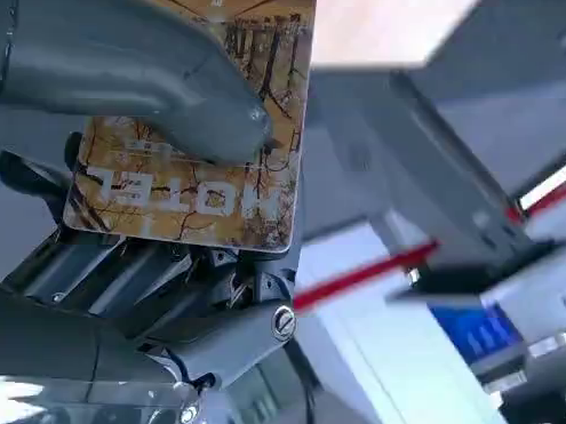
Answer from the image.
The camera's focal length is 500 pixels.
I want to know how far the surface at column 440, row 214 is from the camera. About 1.461 metres
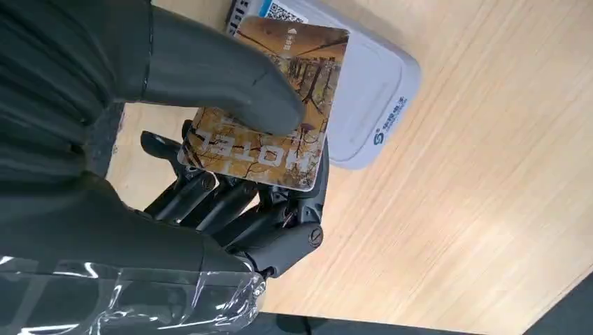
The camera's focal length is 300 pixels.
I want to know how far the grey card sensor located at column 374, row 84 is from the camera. About 0.197 metres
